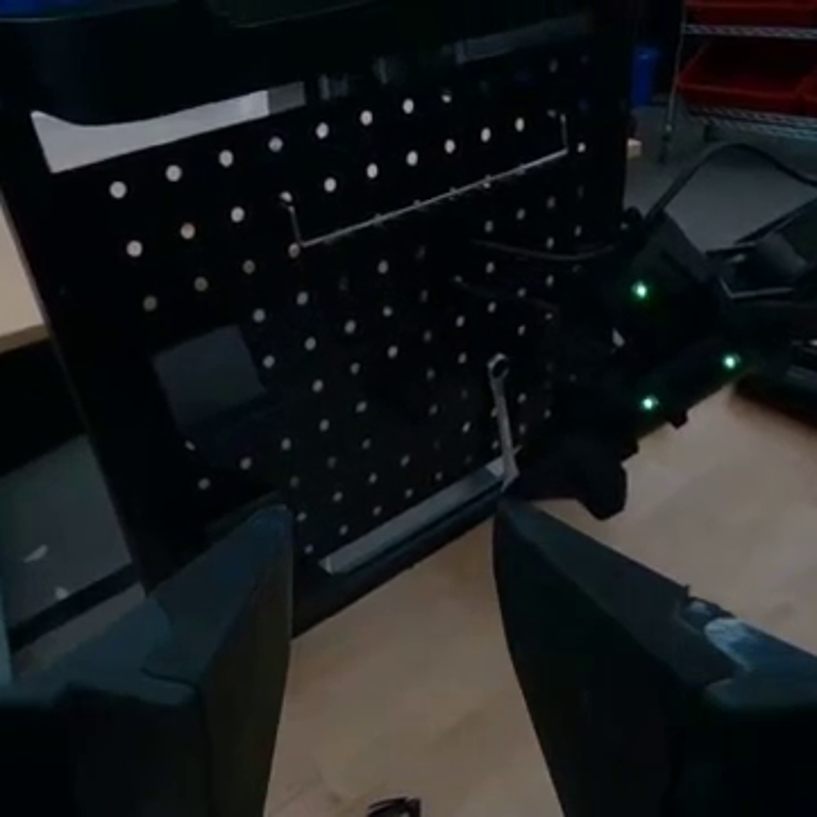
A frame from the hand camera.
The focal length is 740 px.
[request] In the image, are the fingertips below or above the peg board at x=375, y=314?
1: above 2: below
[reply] 2
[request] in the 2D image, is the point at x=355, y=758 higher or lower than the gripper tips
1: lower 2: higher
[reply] 1
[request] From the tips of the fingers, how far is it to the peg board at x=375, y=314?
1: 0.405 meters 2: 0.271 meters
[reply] 1
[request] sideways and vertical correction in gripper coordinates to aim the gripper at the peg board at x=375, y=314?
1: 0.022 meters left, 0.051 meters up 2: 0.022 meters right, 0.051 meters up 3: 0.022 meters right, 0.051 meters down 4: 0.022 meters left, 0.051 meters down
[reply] 3
